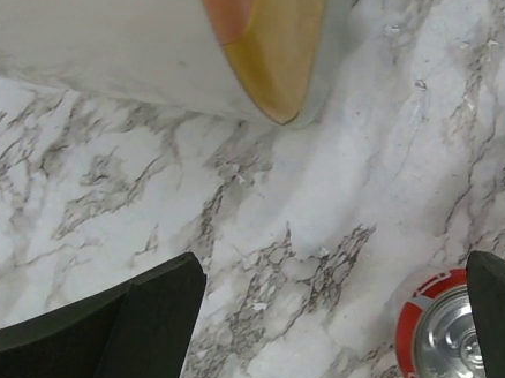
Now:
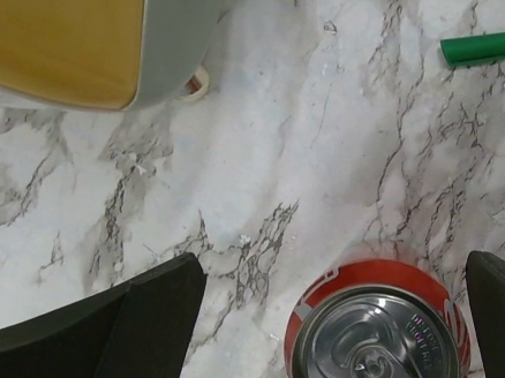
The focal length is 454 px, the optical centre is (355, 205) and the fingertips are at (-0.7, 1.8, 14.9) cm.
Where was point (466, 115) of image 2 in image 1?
out of view
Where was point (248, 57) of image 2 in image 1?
[349, 98]
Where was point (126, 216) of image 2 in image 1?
[221, 217]
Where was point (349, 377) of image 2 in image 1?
[459, 356]
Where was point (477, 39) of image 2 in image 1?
out of view
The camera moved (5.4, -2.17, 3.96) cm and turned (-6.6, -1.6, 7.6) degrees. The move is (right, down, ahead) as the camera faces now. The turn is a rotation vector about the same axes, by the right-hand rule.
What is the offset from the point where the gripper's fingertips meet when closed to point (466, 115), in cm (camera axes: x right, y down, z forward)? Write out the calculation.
Same point in image 1: out of view, so can't triangulate
Depth by eye ≈ 25.3 cm
Right of the camera = (x - centre x) * depth / focal length = (466 - 355) * 25.3 / 454 = 6.2 cm
Down from the camera = (y - centre y) * depth / focal length = (115 - 205) * 25.3 / 454 = -5.0 cm
Offset = (right, down, depth) - fingertips = (6.2, -5.0, 25.3) - (-0.7, 1.8, 14.9) = (6.9, -6.8, 10.4) cm
Would the fingertips close on that exact spot? no
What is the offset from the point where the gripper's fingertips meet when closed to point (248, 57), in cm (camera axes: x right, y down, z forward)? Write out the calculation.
Same point in image 1: (349, 98)
Lens distortion: small
Without the rotation = (349, 98) rotated by (6.6, 1.6, -7.6) degrees = (344, 42)
Parallax in x = 344 - 248 = 96 px
Pixels from centre = 344 - 355 = -11 px
Depth = (focal length * move right - pixels from centre * move ahead) / parallax = (454 * 5.4 - (-11) * 3.96) / 96 = (2451.6 - (-43.56)) / 96 = 2495.16 / 96 = 26.0 cm
Right of the camera = (x - centre x) * depth / focal length = (248 - 355) * 26.0 / 454 = -6.1 cm
Down from the camera = (y - centre y) * depth / focal length = (57 - 205) * 26.0 / 454 = -8.5 cm
Offset = (right, down, depth) - fingertips = (-6.1, -8.5, 26.0) - (-0.7, 1.8, 14.9) = (-5.4, -10.3, 11.1) cm
Would the fingertips close on that exact spot? no
